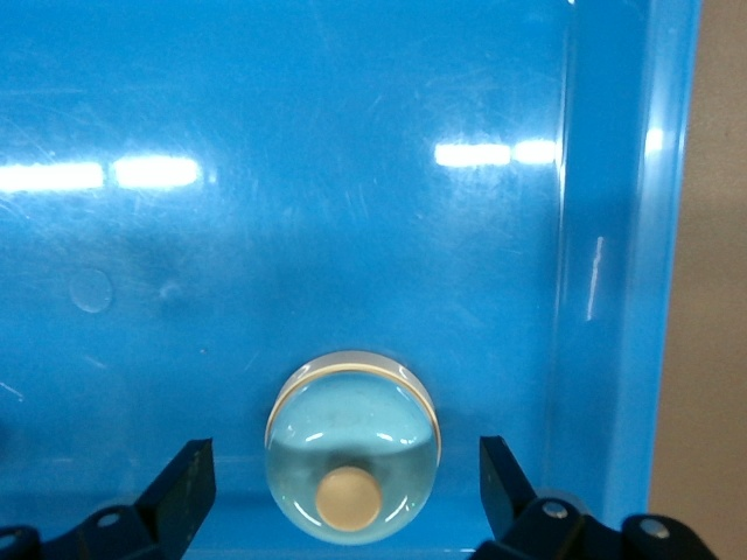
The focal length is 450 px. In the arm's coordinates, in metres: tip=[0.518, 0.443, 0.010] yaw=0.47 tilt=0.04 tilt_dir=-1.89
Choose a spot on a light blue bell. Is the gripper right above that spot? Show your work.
Light blue bell: at (353, 443)
Where the gripper would land: (346, 446)
Gap right in the picture ≈ 0.004 m
Gap up in the picture ≈ 0.012 m
Picture right, in the arm's axes = (cos(yaw), sin(yaw)) = (cos(0.47), sin(0.47)) = (0.892, 0.453)
Picture up, in the arm's axes = (-sin(yaw), cos(yaw)) = (-0.453, 0.892)
Move = gap right × picture right + gap up × picture up = 0.004 × (0.892, 0.453) + 0.012 × (-0.453, 0.892) = (-0.002, 0.013) m
New position = tip + move = (0.518, 0.443) + (-0.002, 0.013) = (0.516, 0.456) m
Length of the move = √((-0.002)² + 0.013²) = 0.013 m
Lined up (within 0.02 m)? 0.013 < 0.02, so yes
